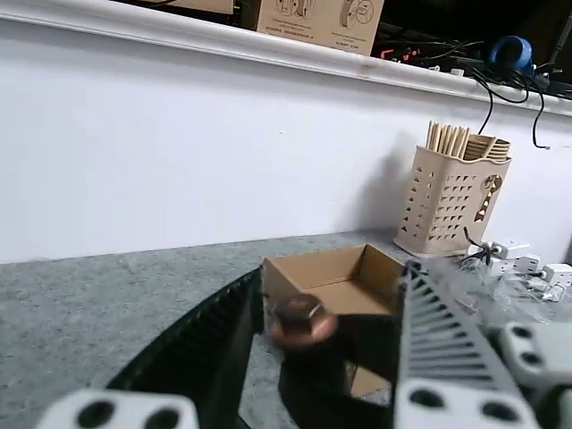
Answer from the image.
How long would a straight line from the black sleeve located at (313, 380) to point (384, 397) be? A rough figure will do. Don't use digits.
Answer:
Twenty-four centimetres.
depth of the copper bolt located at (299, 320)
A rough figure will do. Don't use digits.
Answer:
Twelve centimetres.
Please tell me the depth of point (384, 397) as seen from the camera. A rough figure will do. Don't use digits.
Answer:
Thirty-two centimetres.
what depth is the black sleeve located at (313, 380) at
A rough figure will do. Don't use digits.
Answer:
Eleven centimetres.
